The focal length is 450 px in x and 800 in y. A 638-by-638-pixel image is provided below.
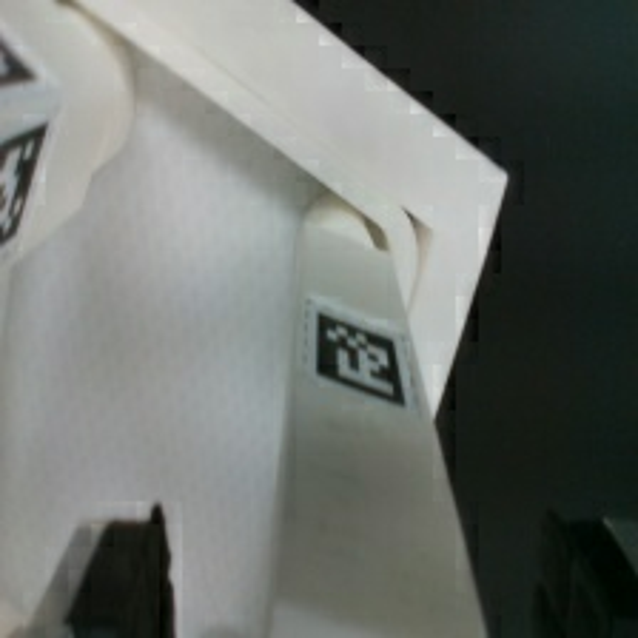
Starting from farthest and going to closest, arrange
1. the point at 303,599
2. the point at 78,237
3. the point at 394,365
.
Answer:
the point at 78,237 → the point at 394,365 → the point at 303,599

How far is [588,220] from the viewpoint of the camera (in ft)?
0.656

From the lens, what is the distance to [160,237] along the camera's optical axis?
18.9 cm

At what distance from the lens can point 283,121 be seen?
0.158m

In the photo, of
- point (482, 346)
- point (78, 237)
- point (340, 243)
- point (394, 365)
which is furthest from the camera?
point (482, 346)

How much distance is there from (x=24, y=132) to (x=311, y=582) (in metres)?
0.092

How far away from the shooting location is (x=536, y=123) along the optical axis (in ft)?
0.628

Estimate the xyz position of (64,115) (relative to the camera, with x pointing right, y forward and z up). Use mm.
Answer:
(-70, 122, 30)

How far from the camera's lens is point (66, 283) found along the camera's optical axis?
0.625 ft

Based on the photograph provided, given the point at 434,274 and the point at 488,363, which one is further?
the point at 488,363

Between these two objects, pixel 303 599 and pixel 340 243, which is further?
pixel 340 243

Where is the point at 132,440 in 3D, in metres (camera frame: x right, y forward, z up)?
(-0.087, 0.205, -0.032)

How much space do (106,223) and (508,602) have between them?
22.1cm

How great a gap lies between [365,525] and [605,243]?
18.0 cm

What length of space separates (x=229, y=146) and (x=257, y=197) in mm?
16

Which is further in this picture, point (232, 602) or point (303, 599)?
point (232, 602)

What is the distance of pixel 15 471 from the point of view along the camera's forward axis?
20.4cm

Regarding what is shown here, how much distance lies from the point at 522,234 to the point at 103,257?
18.0cm

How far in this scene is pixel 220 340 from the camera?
198 millimetres

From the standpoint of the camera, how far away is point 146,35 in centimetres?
15.1

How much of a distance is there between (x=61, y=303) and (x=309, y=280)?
0.407 feet

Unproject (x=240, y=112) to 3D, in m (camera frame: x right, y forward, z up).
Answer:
(-0.029, 0.157, 0.040)

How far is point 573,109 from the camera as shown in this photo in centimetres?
19.1
